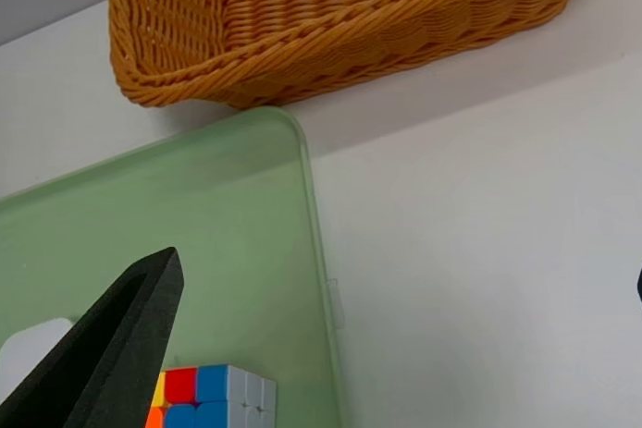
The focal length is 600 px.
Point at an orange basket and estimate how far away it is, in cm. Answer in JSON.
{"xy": [209, 28], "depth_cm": 41.9}
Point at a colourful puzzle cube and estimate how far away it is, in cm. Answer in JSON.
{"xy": [214, 405], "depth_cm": 29.8}
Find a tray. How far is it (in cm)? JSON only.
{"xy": [7, 266], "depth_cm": 44.3}
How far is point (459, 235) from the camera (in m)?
0.343
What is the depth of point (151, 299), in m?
0.103
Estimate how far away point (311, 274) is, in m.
0.363
